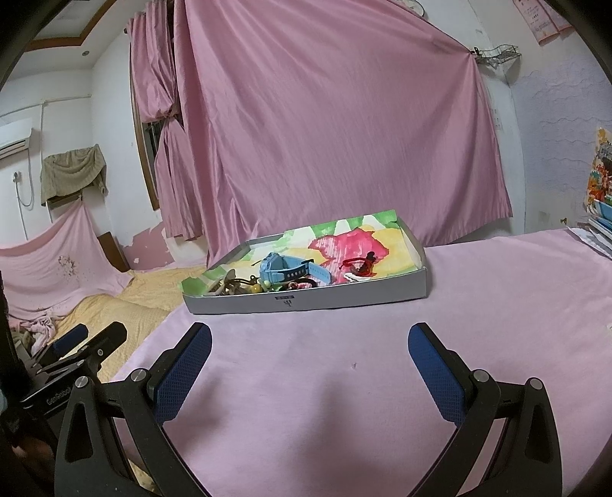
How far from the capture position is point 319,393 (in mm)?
167

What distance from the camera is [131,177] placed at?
1.564 metres

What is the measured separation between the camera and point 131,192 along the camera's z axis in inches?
64.22

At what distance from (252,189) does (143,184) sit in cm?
125.0

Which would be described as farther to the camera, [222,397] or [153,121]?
[153,121]

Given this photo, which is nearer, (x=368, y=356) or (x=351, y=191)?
(x=368, y=356)

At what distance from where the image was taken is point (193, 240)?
1.592 metres

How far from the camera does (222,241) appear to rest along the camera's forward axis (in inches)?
44.72

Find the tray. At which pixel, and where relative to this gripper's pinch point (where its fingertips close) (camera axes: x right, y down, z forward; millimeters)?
(306, 302), offset (-2, 15, 139)

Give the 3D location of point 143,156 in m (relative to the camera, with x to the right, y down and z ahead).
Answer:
(-1.339, -0.833, 1.444)

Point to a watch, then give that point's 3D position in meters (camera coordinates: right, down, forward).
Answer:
(283, 270), at (-0.034, 0.017, 0.338)

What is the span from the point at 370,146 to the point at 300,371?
1.005 m

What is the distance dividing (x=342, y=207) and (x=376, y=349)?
922mm

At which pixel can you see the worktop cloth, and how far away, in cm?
[383,363], 17.9 cm

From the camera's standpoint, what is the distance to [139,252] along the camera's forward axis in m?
1.896

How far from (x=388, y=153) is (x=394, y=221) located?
0.660 meters

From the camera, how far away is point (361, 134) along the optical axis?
3.071 feet

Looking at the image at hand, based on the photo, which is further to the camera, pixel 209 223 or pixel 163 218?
pixel 163 218

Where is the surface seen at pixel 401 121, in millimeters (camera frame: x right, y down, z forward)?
(421, -612, 866)

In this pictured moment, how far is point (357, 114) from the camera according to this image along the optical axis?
90.5 centimetres
